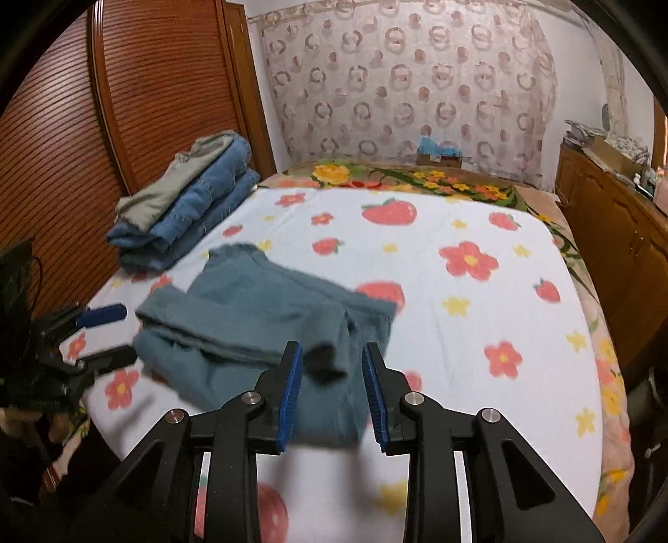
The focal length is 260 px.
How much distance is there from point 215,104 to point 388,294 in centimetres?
127.9

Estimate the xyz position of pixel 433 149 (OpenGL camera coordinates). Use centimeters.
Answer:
(79.6, 107.6, -174.7)

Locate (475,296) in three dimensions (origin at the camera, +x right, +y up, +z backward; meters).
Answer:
(0.139, -0.003, -0.231)

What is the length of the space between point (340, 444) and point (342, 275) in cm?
16.7

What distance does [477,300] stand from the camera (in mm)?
227

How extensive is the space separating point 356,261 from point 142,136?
37.67 inches

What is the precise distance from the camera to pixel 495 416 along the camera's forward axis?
6.8cm

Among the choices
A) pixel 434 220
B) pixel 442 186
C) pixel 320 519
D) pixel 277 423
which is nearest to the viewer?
pixel 277 423

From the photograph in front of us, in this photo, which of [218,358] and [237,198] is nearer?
[218,358]

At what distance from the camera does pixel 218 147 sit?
0.404 meters

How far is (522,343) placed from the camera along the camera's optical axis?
7.26 inches

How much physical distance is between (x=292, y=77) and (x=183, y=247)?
2.212m

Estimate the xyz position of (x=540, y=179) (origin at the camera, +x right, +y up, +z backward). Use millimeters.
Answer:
(1689, 898, -1535)

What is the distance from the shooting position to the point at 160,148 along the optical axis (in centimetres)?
79.2

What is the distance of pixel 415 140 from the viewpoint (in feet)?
6.014

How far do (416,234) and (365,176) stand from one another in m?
1.139

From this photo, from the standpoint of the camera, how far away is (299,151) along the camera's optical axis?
2264 millimetres

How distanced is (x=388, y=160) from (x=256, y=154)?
1.091 m

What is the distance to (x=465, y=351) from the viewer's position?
0.630 ft

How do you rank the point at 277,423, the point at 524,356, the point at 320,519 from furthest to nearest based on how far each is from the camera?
the point at 524,356 → the point at 320,519 → the point at 277,423

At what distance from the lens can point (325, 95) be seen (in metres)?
1.805

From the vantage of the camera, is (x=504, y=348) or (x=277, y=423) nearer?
(x=277, y=423)

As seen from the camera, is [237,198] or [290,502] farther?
[237,198]
